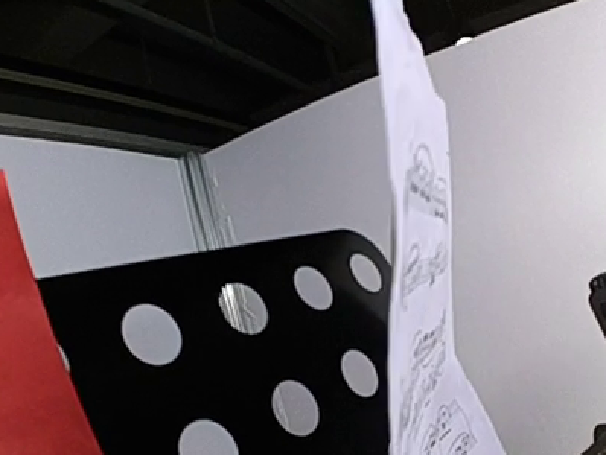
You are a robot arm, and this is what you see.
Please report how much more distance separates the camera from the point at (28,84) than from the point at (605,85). How much farther the point at (28,84) is than the point at (605,85) from the camera: 1.920m.
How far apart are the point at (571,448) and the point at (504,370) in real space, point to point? The Euclidean distance from the point at (571,448) to the point at (504,370) measures 0.138m.
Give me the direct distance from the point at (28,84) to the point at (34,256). In the real scene, the point at (28,84) and the point at (34,256) are separated by 2.414m, point to point.
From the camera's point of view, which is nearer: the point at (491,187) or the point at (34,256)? Comparing the point at (491,187) and the point at (34,256), the smaller distance from the camera belongs to the point at (34,256).
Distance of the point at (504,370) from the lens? In camera coordinates, the point at (504,370) has a depth of 0.590m.
